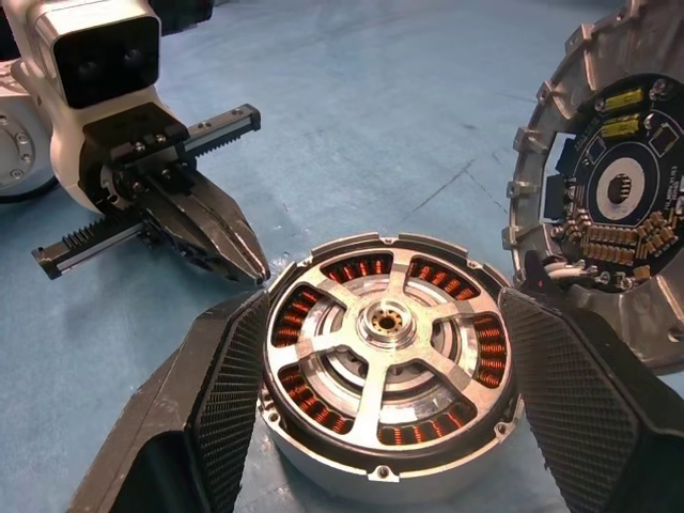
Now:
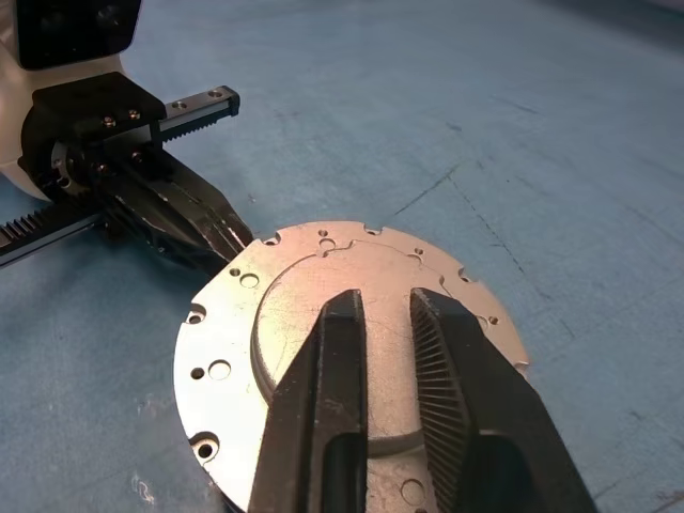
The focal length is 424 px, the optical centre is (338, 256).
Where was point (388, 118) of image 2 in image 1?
[407, 125]
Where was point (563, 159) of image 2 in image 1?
hidden
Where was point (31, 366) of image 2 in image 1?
[99, 352]
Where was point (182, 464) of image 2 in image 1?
hidden
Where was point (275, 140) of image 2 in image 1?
[302, 155]
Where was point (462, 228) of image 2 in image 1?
[480, 214]
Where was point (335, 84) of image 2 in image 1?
[356, 102]
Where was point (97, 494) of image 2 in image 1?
hidden
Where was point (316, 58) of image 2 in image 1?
[339, 81]
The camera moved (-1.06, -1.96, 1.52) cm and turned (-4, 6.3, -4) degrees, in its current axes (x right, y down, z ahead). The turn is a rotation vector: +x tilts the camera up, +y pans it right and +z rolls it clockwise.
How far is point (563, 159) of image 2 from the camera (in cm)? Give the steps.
Same point in image 1: hidden, so can't triangulate
Depth by eye ≈ 26.6 cm
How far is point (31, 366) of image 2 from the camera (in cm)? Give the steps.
Same point in image 1: (99, 352)
Lens distortion: small
With the camera's turn undone = (99, 352) rotated by (4, -6.3, 4) degrees = (31, 308)
Shift in y = 308 − 366 = -58 px
Pixels from centre = 308 − 256 = 52 px
Depth = (focal length × move down − pixels from centre × move ahead) / shift = (424 × (-1.96) − 52 × 1.52) / (-58) = (-831.04 − 79.04) / (-58) = -910.08 / (-58) = 15.7 cm
